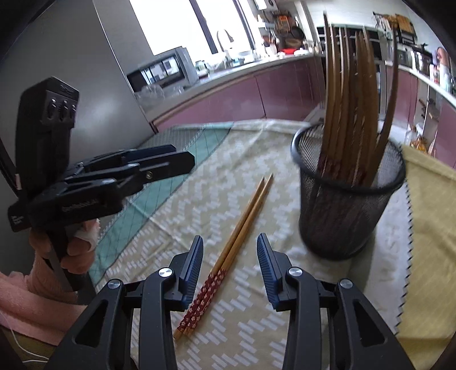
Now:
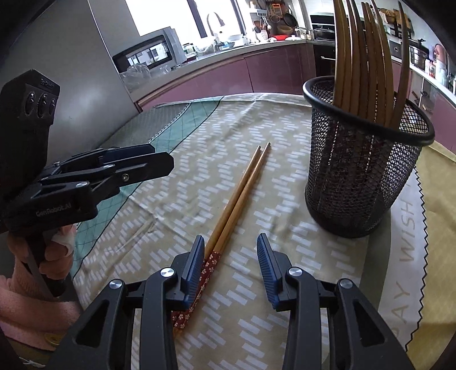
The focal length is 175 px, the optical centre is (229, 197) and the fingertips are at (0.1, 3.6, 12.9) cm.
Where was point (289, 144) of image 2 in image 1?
[290, 175]
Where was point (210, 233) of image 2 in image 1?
[219, 254]
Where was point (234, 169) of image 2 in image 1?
[241, 199]
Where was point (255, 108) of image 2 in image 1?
[261, 138]
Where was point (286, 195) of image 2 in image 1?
[283, 223]
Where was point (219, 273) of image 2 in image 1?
[224, 285]
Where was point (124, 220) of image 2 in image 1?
[145, 239]
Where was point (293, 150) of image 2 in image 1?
[292, 181]
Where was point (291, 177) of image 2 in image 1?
[288, 207]
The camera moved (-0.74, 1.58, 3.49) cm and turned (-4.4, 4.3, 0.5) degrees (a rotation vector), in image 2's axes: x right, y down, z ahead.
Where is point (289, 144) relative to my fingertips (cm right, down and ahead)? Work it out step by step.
In image 1: (290, 175)
Lens distortion: too large to triangulate
Estimated depth ~ 19.8 cm
Right of the camera ~ 7.4 cm
Down from the camera ~ -6.4 cm
Offset = (right, down, depth) - fingertips = (7.4, -6.4, 19.8) - (0.1, 3.6, 12.9) = (7.3, -10.0, 6.9) cm
Between the fingers? no
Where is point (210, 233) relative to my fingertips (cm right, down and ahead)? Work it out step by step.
In image 1: (219, 254)
Lens distortion: small
With the camera's turn undone = (219, 254) rotated by (4.4, -4.3, -0.5) degrees = (207, 240)
Shift in y = 240 - 233 = 7 px, too small to triangulate
Estimated depth ~ 15.1 cm
Right of the camera = (x - centre x) * depth / focal length = (210 - 229) * 15.1 / 175 = -1.6 cm
Down from the camera = (y - centre y) * depth / focal length = (233 - 197) * 15.1 / 175 = 3.1 cm
Offset = (right, down, depth) - fingertips = (-1.6, 3.1, 15.1) - (0.1, 3.6, 12.9) = (-1.7, -0.5, 2.2) cm
Between the fingers? no
